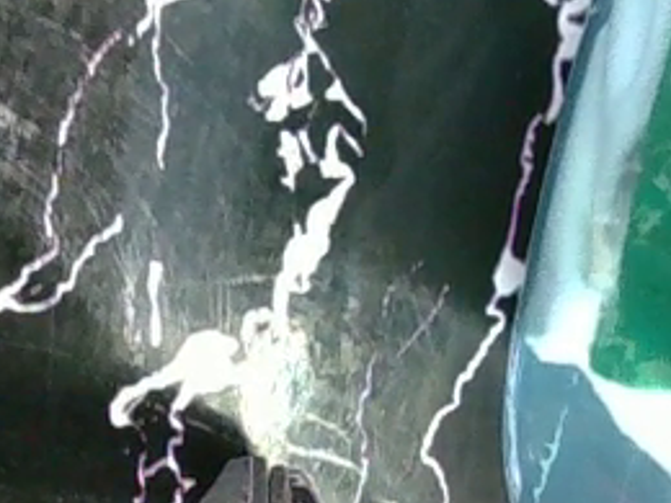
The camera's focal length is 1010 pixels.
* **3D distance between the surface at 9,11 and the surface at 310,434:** 2.9 inches.
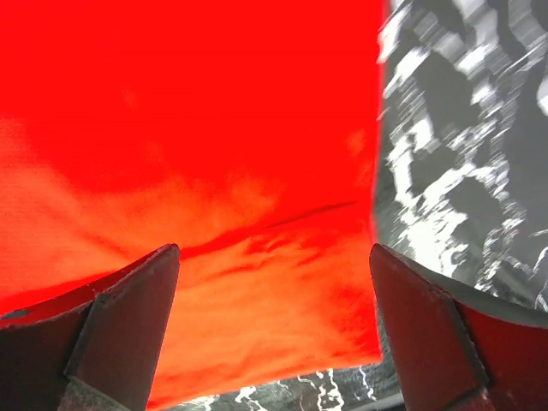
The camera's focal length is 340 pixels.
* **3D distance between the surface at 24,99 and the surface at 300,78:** 5.0 inches.
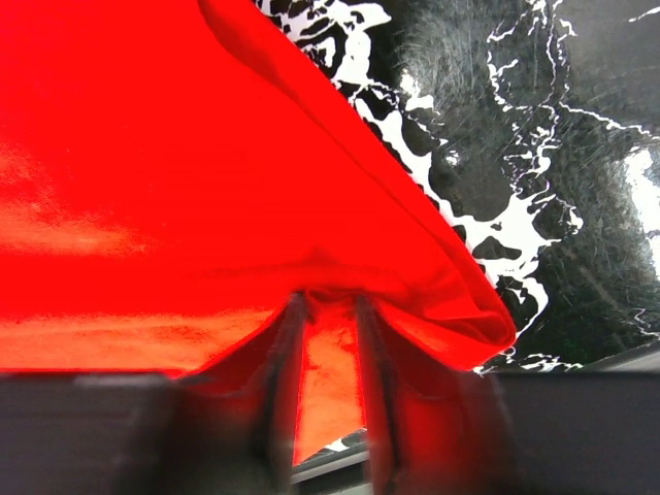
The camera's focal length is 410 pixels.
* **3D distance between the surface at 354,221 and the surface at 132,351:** 4.6 inches.
